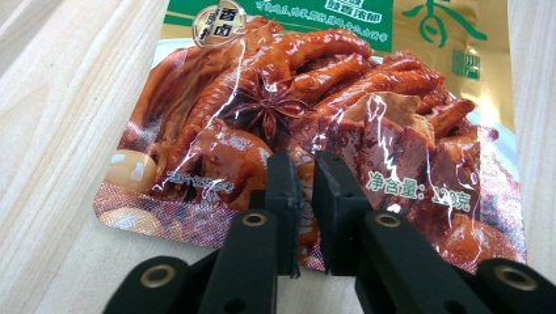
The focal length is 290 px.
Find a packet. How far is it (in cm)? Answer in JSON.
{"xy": [367, 80], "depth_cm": 12.0}
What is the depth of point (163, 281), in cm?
5.3
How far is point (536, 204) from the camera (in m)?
0.119
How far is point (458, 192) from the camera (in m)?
0.111
